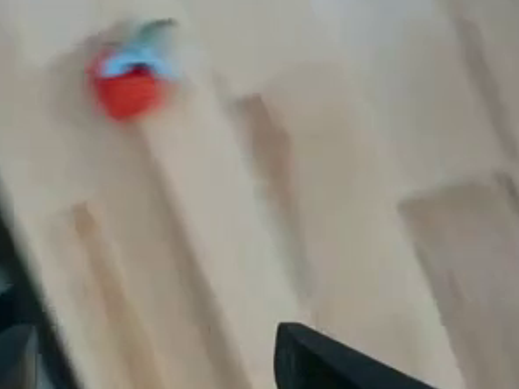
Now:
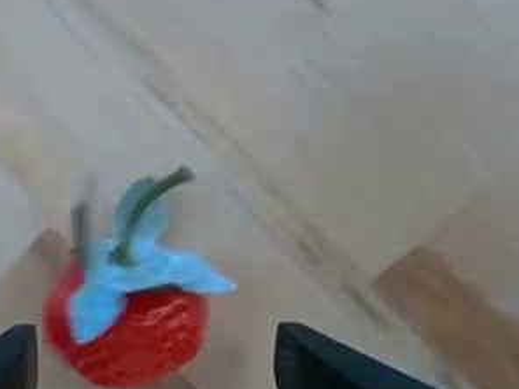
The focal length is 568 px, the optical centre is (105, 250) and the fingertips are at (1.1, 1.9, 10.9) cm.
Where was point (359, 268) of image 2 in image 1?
[232, 91]
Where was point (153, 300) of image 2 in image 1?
[139, 71]
